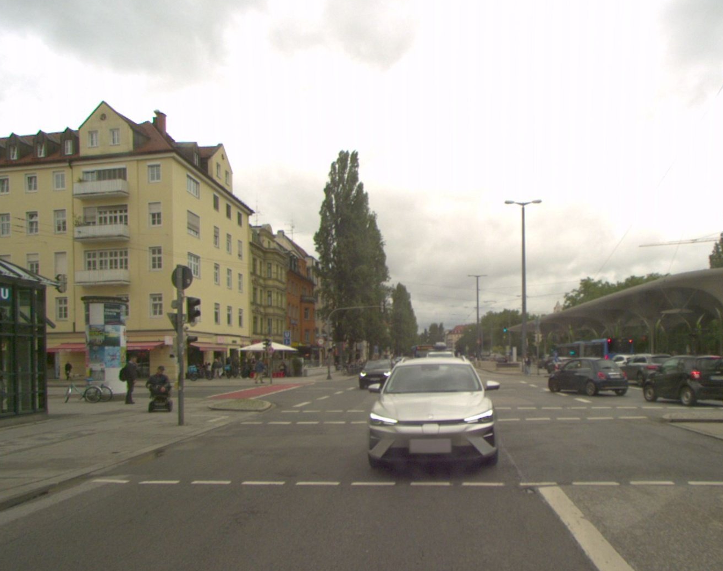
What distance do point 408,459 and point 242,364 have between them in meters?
43.9

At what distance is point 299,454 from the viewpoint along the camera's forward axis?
879 centimetres

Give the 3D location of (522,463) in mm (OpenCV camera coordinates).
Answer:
(2474, 2691, 7056)

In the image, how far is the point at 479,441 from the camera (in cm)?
610

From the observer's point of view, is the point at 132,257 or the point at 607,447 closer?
the point at 607,447

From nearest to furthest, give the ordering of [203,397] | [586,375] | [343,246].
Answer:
[586,375] < [203,397] < [343,246]

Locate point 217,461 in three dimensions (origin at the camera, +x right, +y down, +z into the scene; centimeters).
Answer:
(-236, 300, 867)

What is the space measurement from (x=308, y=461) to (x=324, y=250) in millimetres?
61898

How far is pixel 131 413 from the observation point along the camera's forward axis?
1656 centimetres

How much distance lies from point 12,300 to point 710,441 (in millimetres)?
15351

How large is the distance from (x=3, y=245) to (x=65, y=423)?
133 ft

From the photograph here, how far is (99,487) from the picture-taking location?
23.8 ft

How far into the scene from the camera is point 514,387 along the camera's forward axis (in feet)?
79.6

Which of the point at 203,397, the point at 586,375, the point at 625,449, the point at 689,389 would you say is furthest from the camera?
the point at 203,397

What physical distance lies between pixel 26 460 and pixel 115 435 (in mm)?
2666

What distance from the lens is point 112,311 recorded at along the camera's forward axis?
2150cm

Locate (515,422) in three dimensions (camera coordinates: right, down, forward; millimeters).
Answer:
(3744, 3290, 11321)

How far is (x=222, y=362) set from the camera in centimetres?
4321

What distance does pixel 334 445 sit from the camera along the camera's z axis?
31.2 feet

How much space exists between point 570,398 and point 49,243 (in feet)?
145

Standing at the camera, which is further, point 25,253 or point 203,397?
point 25,253

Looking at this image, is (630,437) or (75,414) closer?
(630,437)

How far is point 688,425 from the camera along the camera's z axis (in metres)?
9.06
